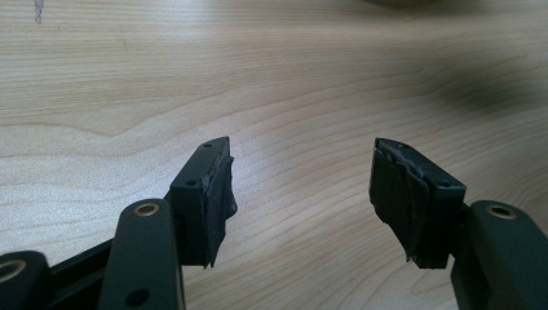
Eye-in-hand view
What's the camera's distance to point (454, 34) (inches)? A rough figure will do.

10in

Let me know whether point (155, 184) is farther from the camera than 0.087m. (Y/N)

Y

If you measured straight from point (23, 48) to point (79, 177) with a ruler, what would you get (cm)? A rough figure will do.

7cm

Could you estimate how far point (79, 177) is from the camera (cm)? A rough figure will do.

12cm

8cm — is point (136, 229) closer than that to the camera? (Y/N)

Y

